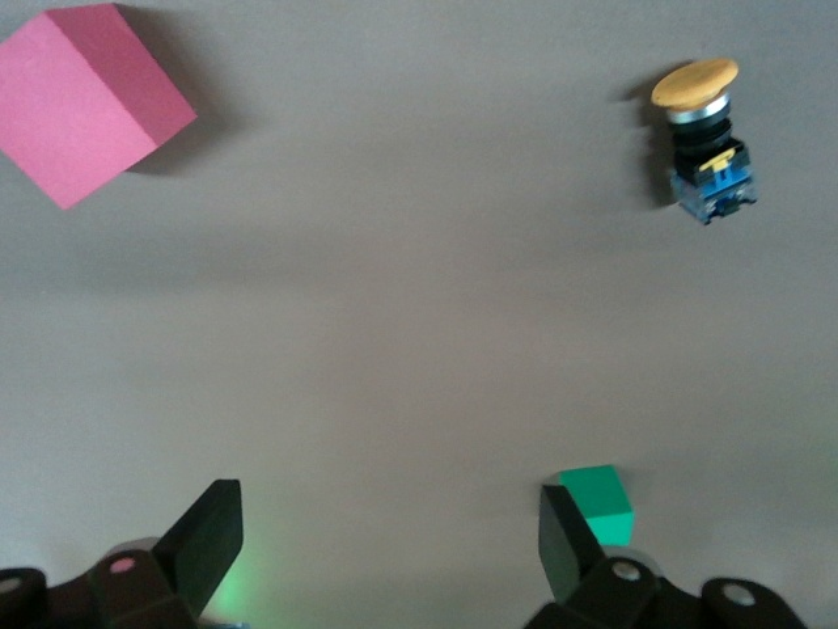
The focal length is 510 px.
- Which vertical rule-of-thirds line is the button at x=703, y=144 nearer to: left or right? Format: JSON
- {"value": "right"}
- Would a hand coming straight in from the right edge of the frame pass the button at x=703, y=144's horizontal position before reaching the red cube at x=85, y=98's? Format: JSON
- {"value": "yes"}
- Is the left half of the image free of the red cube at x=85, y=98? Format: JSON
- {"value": "no"}
